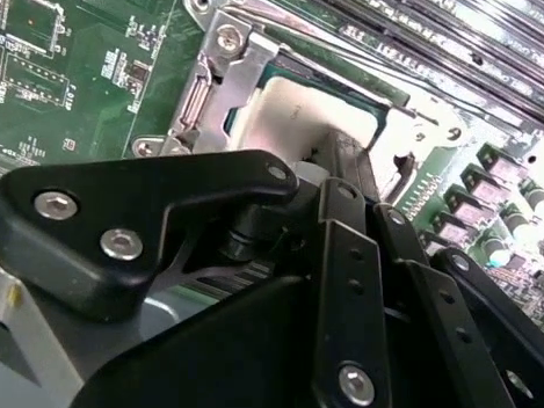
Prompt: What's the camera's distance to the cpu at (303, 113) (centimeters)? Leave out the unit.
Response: 14.9

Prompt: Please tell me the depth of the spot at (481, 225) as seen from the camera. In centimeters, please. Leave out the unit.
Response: 17.7

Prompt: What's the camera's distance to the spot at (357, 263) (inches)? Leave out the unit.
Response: 3.6

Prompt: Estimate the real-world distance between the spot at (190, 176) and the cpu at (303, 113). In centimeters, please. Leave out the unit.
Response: 6.2

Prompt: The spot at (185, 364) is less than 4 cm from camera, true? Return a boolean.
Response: false

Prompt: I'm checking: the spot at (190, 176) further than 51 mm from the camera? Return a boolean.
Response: true

